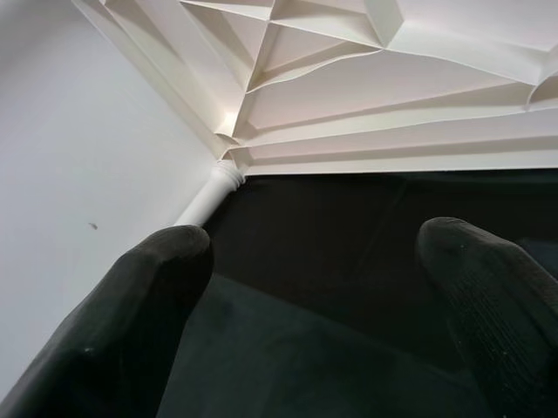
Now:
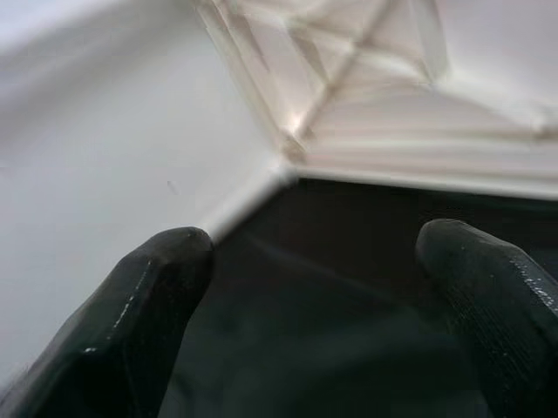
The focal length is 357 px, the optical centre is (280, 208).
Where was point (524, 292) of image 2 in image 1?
on the gripper
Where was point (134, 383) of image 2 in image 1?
on the gripper
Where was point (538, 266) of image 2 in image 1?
on the gripper
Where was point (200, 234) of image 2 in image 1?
on the gripper
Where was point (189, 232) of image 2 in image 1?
on the gripper
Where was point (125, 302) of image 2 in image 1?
on the gripper
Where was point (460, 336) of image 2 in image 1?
on the gripper
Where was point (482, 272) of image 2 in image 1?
on the gripper
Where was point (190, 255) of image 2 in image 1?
on the gripper
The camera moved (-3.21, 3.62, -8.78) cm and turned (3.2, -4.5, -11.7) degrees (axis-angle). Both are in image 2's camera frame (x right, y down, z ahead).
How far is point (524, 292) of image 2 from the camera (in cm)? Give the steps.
Match in image 1: it moves with the camera, so can't triangulate
Depth ≈ 6.2 cm
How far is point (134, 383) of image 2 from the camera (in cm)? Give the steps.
Match in image 1: it moves with the camera, so can't triangulate
Depth ≈ 6.2 cm
